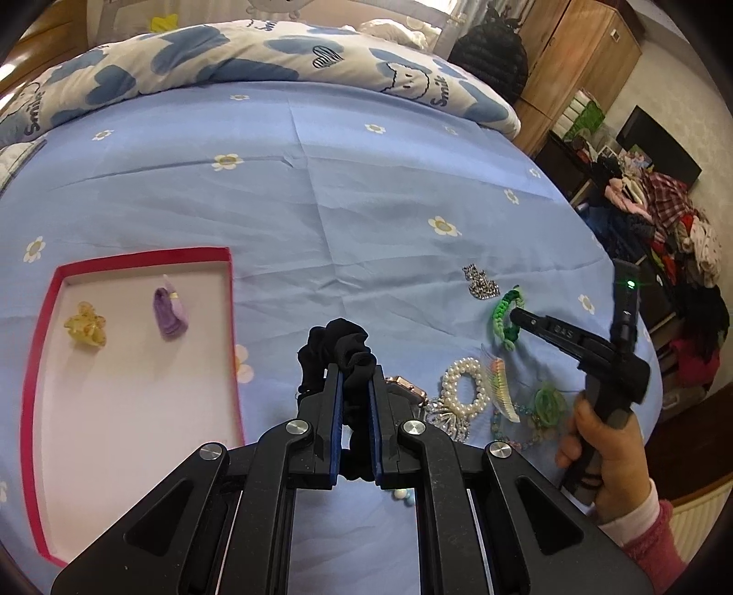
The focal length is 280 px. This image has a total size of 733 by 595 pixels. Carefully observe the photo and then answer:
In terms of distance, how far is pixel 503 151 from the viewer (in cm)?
74.7

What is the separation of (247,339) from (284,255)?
10.0 centimetres

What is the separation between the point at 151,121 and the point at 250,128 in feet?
0.759

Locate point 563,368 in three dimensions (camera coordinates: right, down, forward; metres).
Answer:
(0.280, 0.090, 0.294)

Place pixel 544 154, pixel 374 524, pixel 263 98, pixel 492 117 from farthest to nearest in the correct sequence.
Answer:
1. pixel 544 154
2. pixel 492 117
3. pixel 263 98
4. pixel 374 524

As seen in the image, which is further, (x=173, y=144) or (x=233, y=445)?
(x=173, y=144)

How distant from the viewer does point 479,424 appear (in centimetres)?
23.0

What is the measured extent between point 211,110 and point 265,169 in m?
0.277

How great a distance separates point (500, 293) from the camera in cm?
34.6

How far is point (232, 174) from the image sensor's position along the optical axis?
1.090ft

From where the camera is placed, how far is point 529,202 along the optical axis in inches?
22.42

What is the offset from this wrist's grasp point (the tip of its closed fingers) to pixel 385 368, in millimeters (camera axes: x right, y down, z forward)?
(28, 24, 112)

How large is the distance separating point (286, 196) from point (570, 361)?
448mm

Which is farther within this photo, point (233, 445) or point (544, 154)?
point (544, 154)

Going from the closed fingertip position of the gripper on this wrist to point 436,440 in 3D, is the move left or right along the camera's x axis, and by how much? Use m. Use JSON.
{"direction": "right", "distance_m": 0.024}

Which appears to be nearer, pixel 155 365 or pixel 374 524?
pixel 374 524

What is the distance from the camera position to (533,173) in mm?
725

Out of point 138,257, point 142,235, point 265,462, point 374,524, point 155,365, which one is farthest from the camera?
point 142,235

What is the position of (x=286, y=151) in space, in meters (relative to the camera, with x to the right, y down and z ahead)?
(-0.106, -0.235, 0.391)

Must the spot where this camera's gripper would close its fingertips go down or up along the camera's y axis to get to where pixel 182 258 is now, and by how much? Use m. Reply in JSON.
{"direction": "up", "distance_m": 0.075}

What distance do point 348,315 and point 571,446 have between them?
0.830 feet

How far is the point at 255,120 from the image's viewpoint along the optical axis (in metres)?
0.434

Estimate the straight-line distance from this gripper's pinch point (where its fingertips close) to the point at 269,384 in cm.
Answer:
10.6

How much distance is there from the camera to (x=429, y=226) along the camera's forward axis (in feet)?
1.244

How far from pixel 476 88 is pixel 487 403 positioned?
3.670ft

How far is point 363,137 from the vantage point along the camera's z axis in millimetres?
483

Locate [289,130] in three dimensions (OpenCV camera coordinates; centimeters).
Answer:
(-11.6, -31.0, 43.6)
